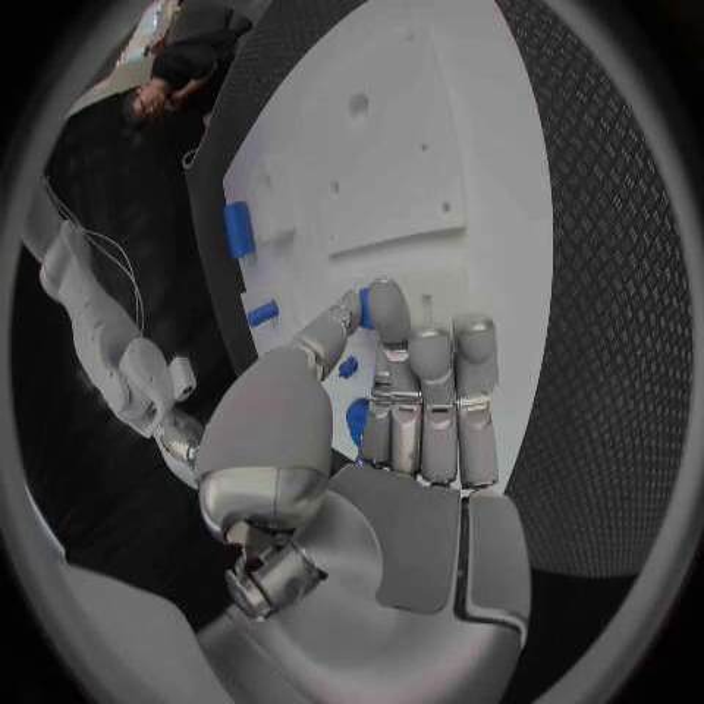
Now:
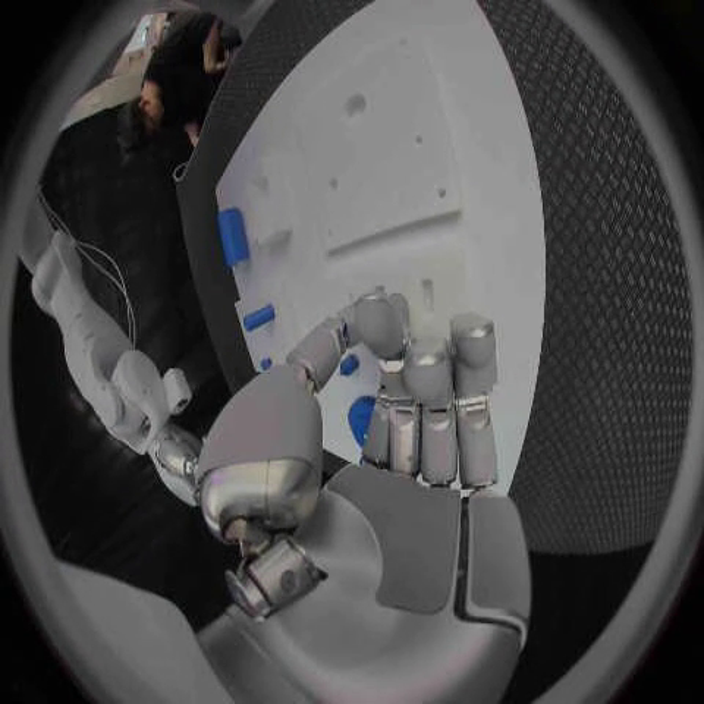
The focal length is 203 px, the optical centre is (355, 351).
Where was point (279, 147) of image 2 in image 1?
[284, 145]
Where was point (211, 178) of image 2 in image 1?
[219, 169]
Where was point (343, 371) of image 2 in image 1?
[343, 373]
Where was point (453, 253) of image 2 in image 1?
[455, 269]
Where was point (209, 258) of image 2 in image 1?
[216, 248]
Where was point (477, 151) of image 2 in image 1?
[485, 164]
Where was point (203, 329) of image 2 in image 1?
[210, 315]
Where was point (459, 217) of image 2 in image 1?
[463, 233]
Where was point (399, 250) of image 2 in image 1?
[401, 260]
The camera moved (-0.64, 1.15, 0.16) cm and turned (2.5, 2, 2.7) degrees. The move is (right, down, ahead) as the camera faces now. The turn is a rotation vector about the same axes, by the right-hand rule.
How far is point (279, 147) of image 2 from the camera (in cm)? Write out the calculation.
In image 1: (284, 145)
Lens distortion: too large to triangulate
Estimated depth ~ 15.6 cm
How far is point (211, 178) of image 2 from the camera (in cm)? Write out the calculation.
In image 1: (219, 169)
Lens distortion: too large to triangulate
Estimated depth ~ 25.4 cm
